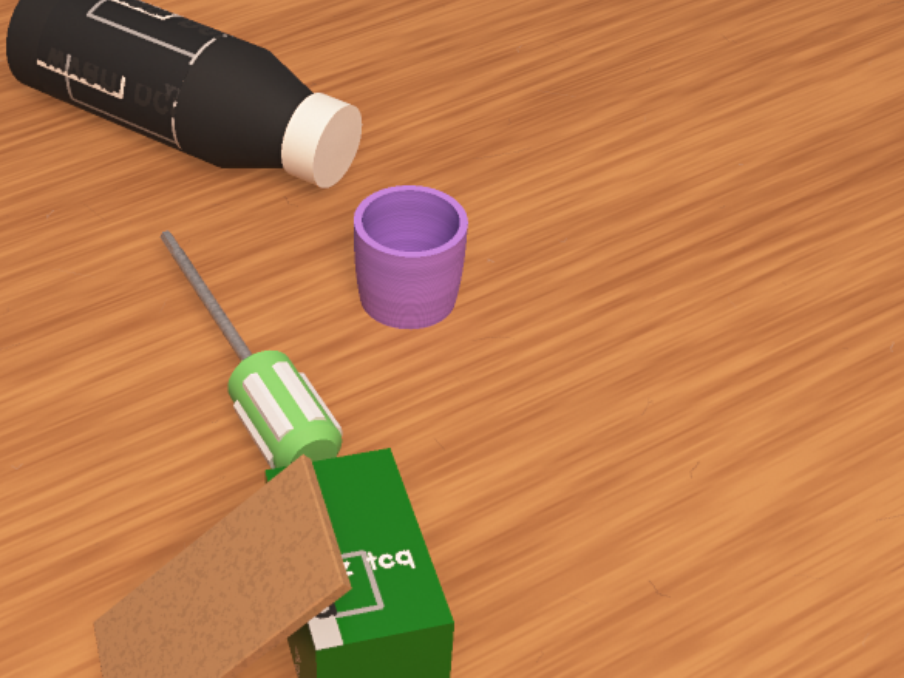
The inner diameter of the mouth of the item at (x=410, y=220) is 1.2 inches.
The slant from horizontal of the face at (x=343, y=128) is 90 degrees.
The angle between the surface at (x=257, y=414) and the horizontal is 68 degrees.
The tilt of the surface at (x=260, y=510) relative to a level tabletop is 41 degrees.
